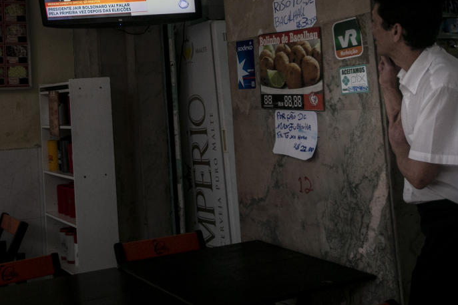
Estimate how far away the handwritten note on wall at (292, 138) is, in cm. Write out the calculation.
Endpoints: (299, 110), (299, 159)
Real size ≈ 23.0 cm
Size in pixels = 159 - 110 = 49 px
Focal length ≈ 600 px
Depth = focal length · real size / size in pixels = 600 · 23.0 / 49 = 281.6 cm
